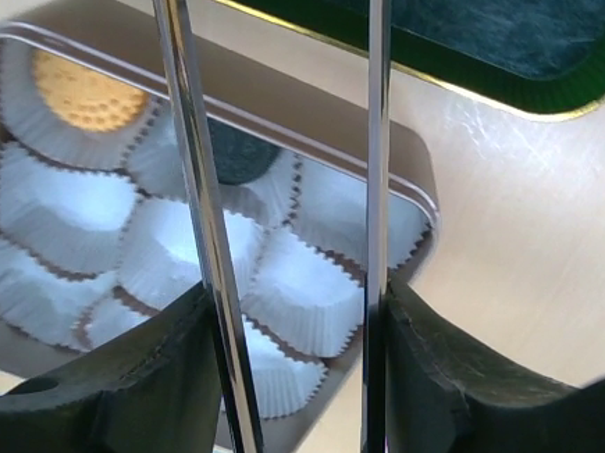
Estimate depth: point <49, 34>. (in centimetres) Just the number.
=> 18.4
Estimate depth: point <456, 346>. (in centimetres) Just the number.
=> 9.0
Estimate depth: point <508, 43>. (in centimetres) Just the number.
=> 21.4
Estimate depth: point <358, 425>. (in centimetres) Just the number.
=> 36.1
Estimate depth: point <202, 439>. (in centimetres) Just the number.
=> 9.9
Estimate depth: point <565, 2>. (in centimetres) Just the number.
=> 20.3
